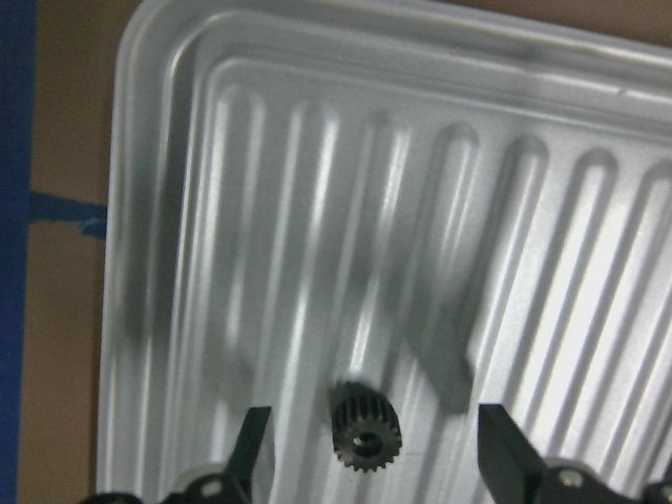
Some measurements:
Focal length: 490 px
<question>Pixel (603, 349) or pixel (527, 26), farther from camera? Reply in plain English.</question>
<answer>Comparing pixel (603, 349) with pixel (527, 26), the object at greater depth is pixel (603, 349).</answer>
<question>Say the depth of pixel (226, 404). Reply in plain English.</question>
<answer>The distance between the lens and pixel (226, 404) is 159 millimetres.</answer>
<question>What's the depth to pixel (176, 486)? Reply in plain English.</question>
<answer>Pixel (176, 486) lies at roughly 164 millimetres from the camera.</answer>
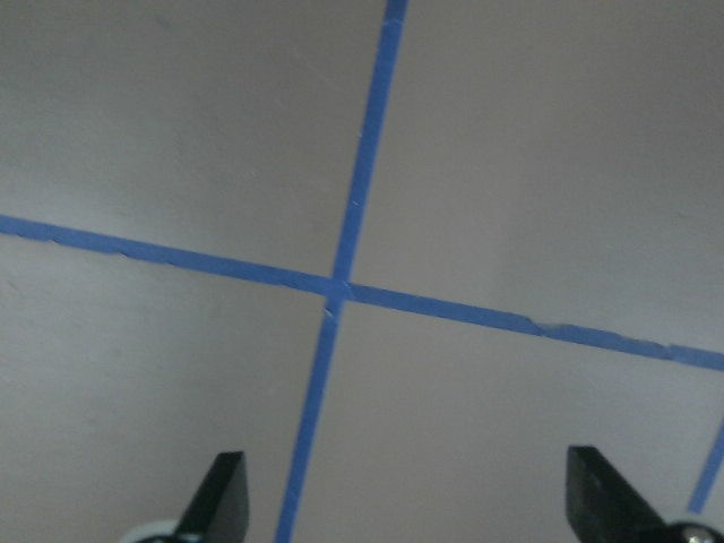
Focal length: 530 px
<question>Say the depth of pixel (41, 405). Reply in plain English.</question>
<answer>The distance between the lens and pixel (41, 405) is 301 millimetres.</answer>
<question>What's the depth to pixel (560, 130)? Reply in plain English.</question>
<answer>Pixel (560, 130) lies at roughly 269 millimetres from the camera.</answer>
